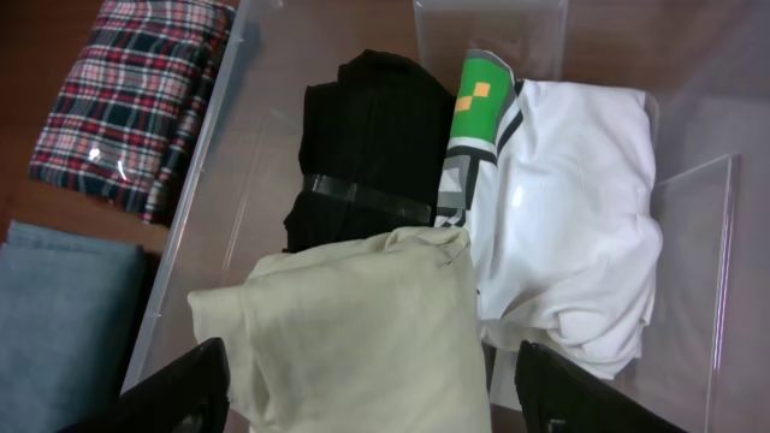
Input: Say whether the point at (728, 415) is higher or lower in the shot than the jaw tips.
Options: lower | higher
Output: lower
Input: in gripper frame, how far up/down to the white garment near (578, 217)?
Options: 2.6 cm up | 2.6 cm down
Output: 2.6 cm down
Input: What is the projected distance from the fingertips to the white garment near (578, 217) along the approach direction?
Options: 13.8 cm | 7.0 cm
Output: 13.8 cm
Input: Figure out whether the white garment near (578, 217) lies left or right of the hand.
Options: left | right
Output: right
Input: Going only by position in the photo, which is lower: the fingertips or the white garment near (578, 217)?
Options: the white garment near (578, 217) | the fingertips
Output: the fingertips
